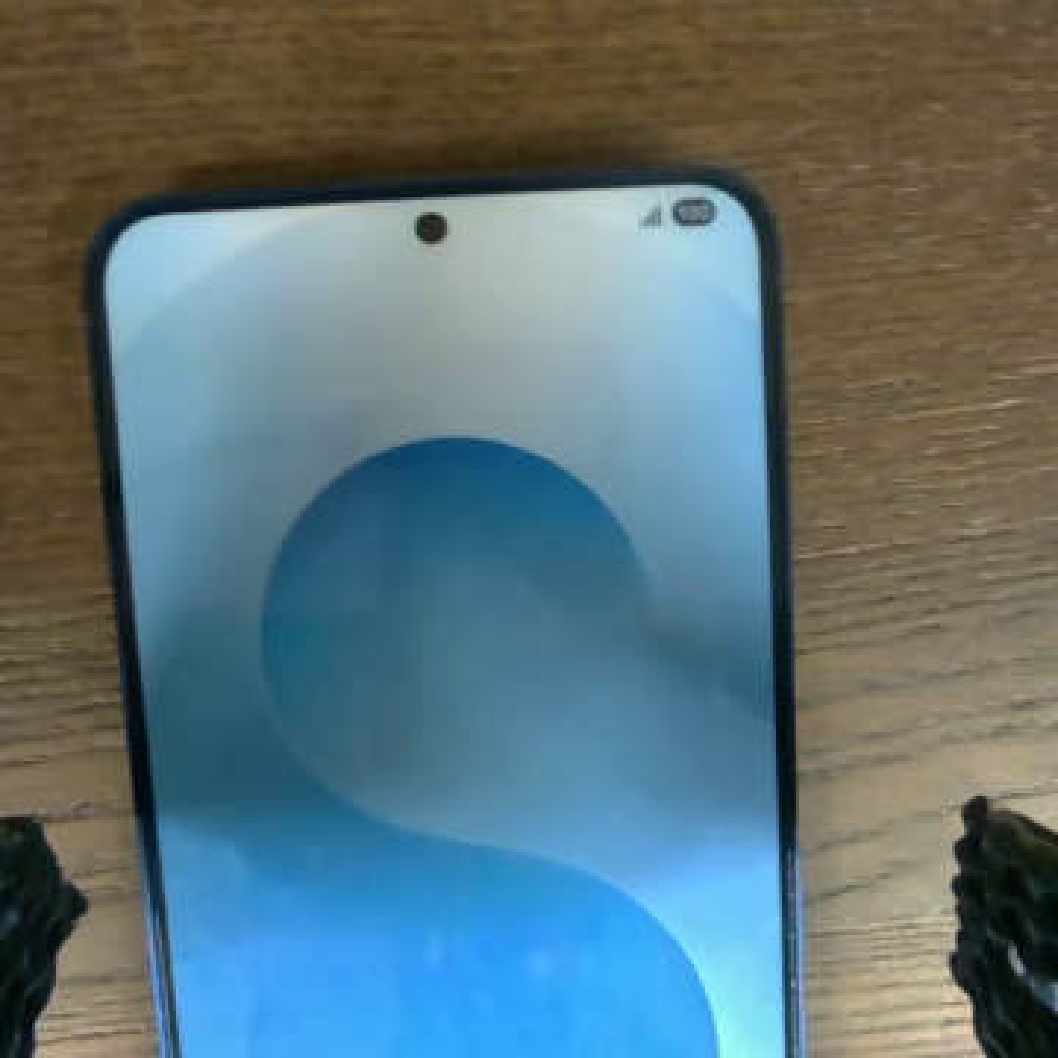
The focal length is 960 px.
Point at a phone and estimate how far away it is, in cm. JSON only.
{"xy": [436, 377], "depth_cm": 10.5}
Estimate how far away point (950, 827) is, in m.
0.121
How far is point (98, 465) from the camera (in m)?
0.113
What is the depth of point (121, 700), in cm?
11.5
